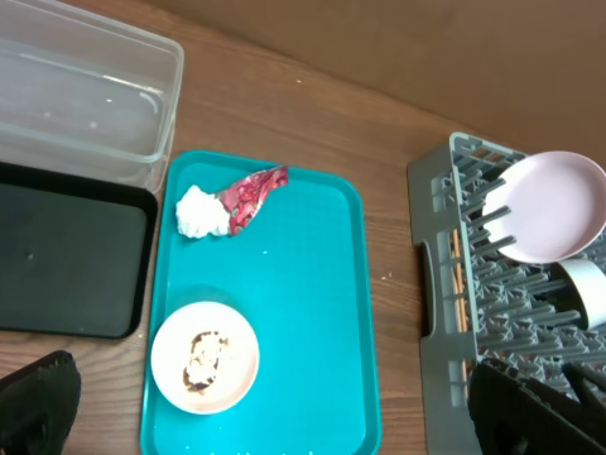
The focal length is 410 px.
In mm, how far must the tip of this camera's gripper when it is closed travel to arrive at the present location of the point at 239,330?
406

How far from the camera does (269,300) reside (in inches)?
21.84

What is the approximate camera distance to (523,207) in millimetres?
689

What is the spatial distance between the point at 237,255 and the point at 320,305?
136mm

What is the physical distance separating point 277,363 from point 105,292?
23.1 centimetres

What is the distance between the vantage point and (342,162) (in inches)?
27.45

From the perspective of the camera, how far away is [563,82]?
2.445 feet

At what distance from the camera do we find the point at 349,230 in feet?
2.13

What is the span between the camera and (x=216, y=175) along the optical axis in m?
0.59

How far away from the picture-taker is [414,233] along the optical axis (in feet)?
2.30

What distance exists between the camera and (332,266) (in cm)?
61.4

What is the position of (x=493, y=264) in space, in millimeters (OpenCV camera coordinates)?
(309, 61, 690)

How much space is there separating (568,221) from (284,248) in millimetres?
433

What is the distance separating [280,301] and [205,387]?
0.501 feet

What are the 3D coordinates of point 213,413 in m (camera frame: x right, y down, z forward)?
(-0.106, 0.220, 0.476)

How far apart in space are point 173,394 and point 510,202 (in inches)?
23.50

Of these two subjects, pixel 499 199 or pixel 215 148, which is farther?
pixel 499 199

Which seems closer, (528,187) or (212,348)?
(212,348)

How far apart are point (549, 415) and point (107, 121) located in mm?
593

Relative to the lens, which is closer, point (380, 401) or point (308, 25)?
point (380, 401)

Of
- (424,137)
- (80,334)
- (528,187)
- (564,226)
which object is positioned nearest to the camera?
(80,334)

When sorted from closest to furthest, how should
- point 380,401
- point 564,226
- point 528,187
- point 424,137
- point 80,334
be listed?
point 80,334
point 380,401
point 564,226
point 528,187
point 424,137

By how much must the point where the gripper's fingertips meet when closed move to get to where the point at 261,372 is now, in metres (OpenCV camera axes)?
(-0.045, 0.150, 0.422)

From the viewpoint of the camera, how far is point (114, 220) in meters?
0.51

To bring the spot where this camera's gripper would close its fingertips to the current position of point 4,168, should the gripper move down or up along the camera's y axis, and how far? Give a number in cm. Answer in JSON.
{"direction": "up", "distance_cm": 10.2}

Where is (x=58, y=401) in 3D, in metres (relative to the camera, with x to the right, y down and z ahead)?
(-0.052, 0.037, 0.083)

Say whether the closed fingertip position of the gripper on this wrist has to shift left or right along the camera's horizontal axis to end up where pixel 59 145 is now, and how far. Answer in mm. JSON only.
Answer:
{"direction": "left", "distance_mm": 250}
